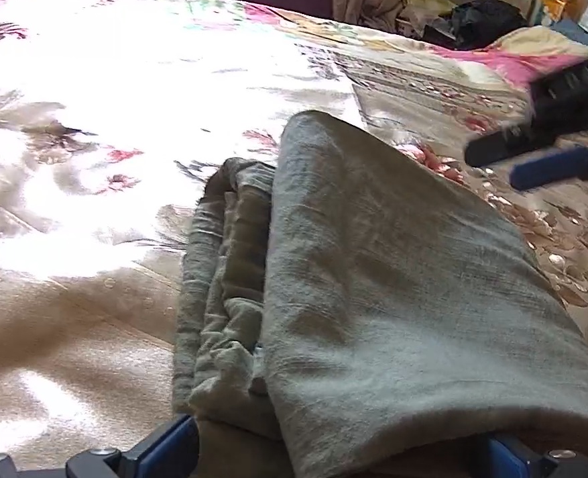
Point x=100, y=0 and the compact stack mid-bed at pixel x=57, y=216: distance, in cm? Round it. I get 93 centimetres.
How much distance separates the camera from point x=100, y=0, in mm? 970 millimetres, roughly.
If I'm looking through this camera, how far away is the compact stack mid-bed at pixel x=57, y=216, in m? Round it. Approximately 0.26 metres.
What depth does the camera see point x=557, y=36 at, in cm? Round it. Roughly 127 centimetres from the viewpoint.
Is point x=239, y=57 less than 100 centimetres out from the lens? Yes.
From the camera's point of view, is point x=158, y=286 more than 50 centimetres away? No.
